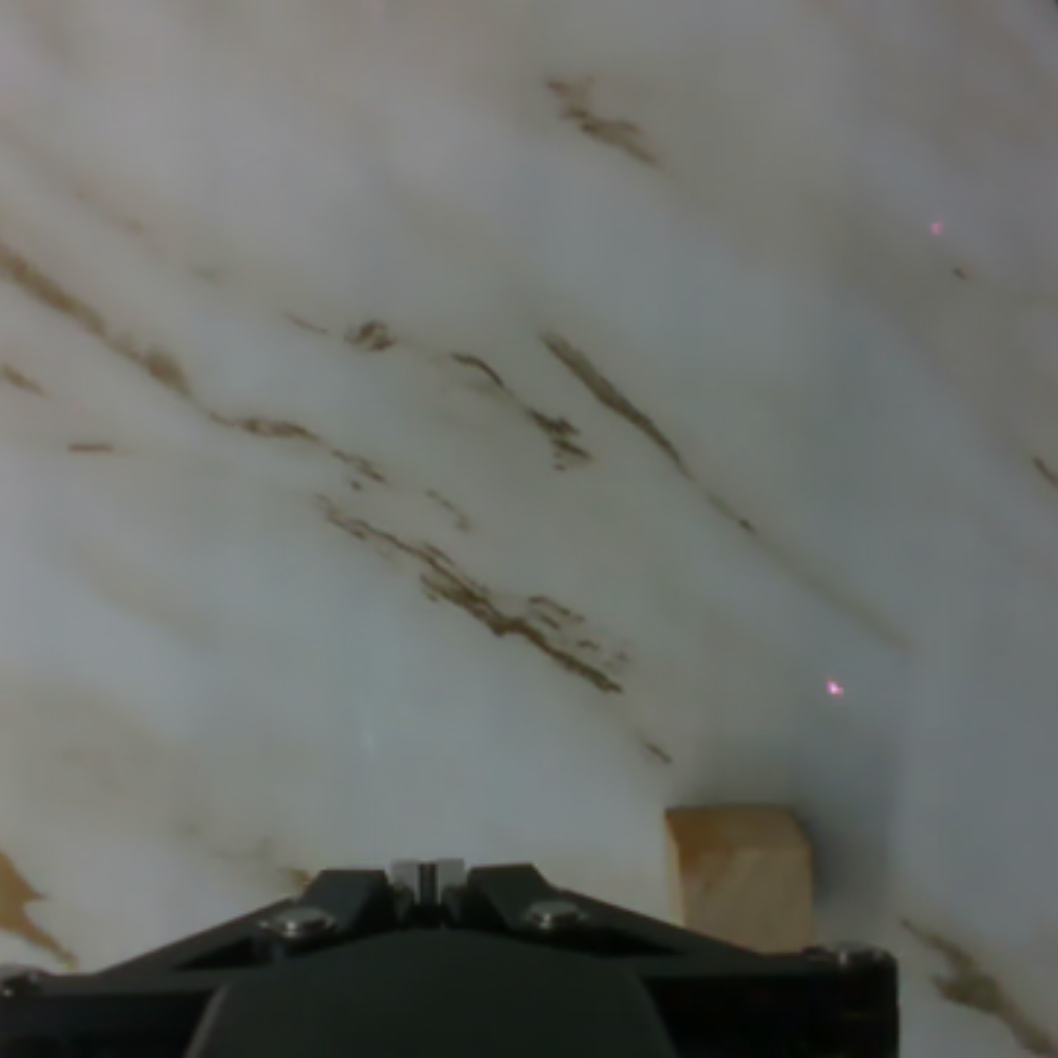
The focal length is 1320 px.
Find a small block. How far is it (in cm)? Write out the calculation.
Pixel: (742, 877)
Endpoints: (671, 878), (812, 878)
Span in the image = 812 − 671 = 141 px
True span ≈ 3.3 cm
Distance from the camera = focal length × true span ÷ span in the image = 1320 × 3.3 ÷ 141 = 30.9 cm
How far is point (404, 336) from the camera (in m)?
0.330
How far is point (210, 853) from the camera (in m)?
0.341
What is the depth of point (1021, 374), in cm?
32.9
